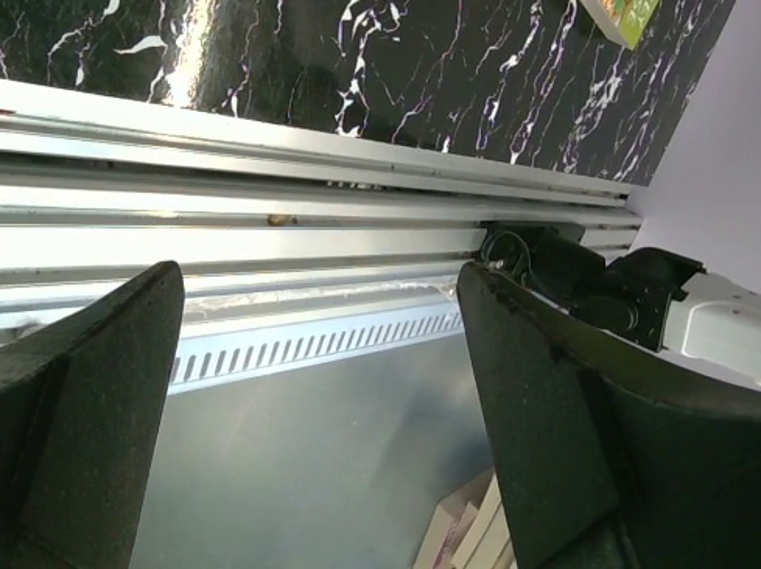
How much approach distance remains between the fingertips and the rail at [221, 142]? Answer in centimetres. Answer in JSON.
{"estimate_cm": 14.5}
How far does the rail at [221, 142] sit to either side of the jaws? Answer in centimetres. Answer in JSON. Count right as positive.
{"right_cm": -5.6}
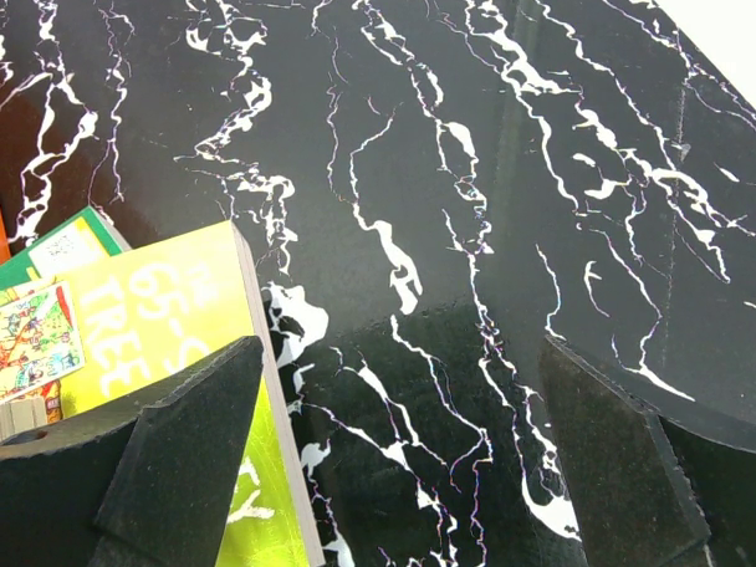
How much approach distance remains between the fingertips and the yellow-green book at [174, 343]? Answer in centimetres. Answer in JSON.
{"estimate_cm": 1.3}
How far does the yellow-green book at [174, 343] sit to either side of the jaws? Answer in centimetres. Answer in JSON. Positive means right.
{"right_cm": -7.8}
